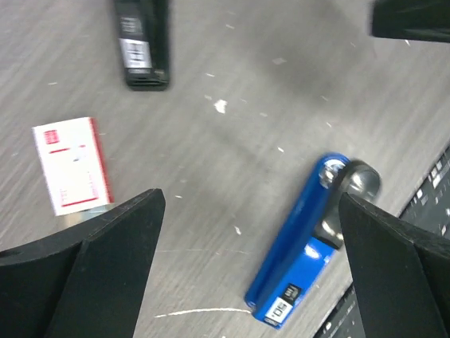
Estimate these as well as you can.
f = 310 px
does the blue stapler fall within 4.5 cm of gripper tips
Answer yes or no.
no
